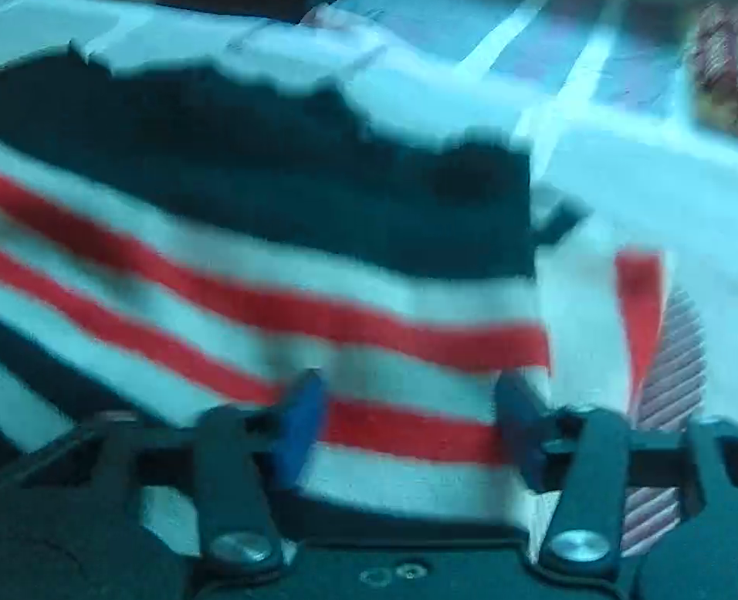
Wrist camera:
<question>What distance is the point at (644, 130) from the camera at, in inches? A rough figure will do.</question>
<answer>~12 in</answer>
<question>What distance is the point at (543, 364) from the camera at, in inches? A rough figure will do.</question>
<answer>~7 in</answer>
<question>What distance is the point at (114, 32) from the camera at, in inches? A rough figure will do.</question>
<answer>~16 in</answer>
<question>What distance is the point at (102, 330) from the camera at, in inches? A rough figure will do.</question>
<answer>~7 in</answer>
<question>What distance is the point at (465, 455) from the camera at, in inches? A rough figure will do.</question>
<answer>~6 in</answer>
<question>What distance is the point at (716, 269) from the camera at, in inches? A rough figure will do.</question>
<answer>~9 in</answer>
